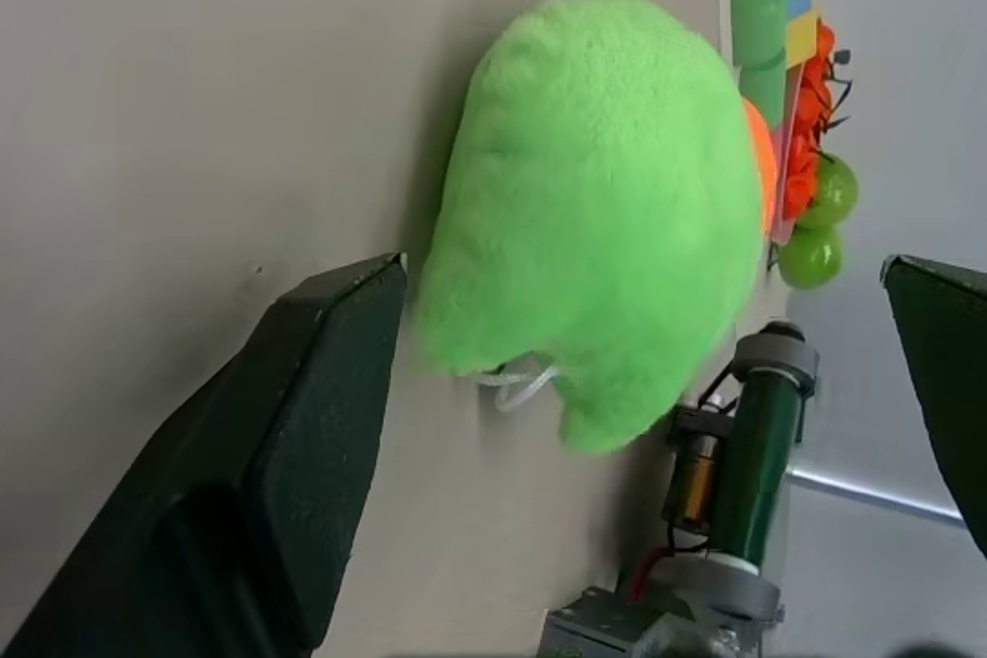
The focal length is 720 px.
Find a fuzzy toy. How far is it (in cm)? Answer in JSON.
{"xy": [600, 239], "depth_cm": 12.9}
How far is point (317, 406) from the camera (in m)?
0.07
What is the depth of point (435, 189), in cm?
14.1
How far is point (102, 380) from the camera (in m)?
0.09
